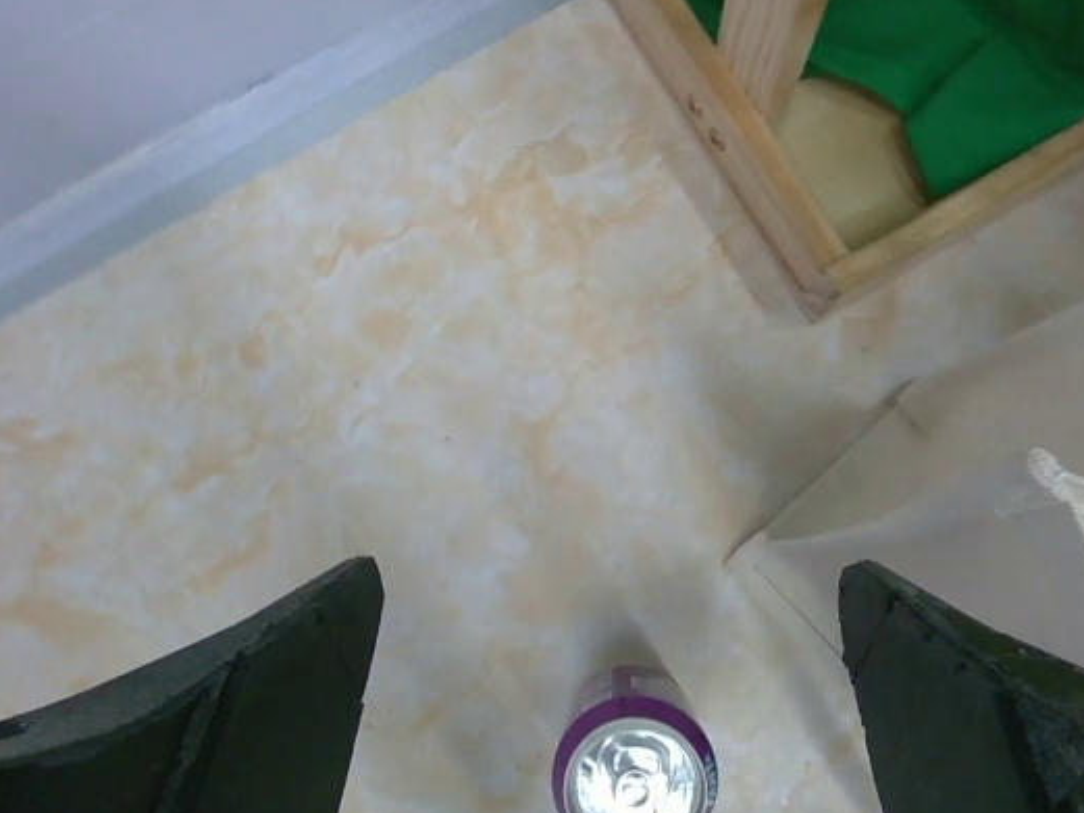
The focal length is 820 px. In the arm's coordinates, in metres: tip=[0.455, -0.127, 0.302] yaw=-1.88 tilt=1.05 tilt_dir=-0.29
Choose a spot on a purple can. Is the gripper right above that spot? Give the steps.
Purple can: at (633, 762)
Spot straight below the gripper: (634, 610)
Offset right in the picture ~ 0.001 m
Offset up in the picture ~ -0.059 m
Picture right, in the arm's axes = (cos(yaw), sin(yaw)) = (cos(-1.88), sin(-1.88)) = (-0.304, -0.953)
Picture up, in the arm's axes = (-sin(yaw), cos(yaw)) = (0.953, -0.304)
Move = offset right * picture right + offset up * picture up = 0.001 * (-0.304, -0.953) + (-0.059) * (0.953, -0.304) = (-0.057, 0.017) m
Goal = tip + move = (0.455, -0.127) + (-0.057, 0.017) = (0.398, -0.110) m
Distance to move = sqrt((-0.057)**2 + 0.017**2) = 0.059 m
Lined up (within 0.02 m)? 0.059 >= 0.02, so no
